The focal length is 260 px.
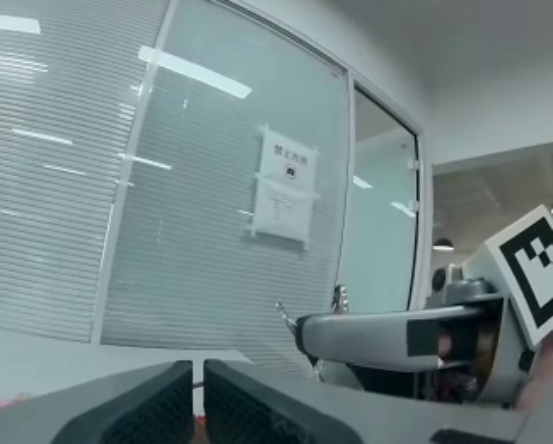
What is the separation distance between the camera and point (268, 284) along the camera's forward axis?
1.115 meters

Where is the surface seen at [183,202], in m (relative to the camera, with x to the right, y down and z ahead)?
(-0.338, -0.077, 0.909)

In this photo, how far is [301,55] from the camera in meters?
1.378

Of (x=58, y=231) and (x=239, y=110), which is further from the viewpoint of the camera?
(x=239, y=110)

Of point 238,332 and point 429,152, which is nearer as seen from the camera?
point 238,332

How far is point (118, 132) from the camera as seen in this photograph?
2.548 feet

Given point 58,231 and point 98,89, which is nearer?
point 58,231

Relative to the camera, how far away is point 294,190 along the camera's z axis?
123.0 centimetres

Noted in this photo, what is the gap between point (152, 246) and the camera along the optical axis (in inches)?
32.56

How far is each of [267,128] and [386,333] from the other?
114.8cm

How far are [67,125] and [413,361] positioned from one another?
1.027 meters

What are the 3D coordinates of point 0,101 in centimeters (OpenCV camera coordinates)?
(-89.7, -45.5, 51.9)

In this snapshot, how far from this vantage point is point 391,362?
12.7cm

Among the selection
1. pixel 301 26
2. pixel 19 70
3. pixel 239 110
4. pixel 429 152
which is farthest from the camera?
pixel 429 152

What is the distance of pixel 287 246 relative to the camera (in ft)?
3.893

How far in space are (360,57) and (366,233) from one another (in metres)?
1.247

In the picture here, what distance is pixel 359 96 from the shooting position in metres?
1.738

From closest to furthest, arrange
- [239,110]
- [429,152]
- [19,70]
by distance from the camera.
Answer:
[19,70]
[239,110]
[429,152]

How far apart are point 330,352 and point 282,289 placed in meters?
1.040

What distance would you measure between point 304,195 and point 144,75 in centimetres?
87.4

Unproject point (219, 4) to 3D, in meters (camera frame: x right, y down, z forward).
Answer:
(-0.215, -1.115, 1.095)

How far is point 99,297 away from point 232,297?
1.689 ft

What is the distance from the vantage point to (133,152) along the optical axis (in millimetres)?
804
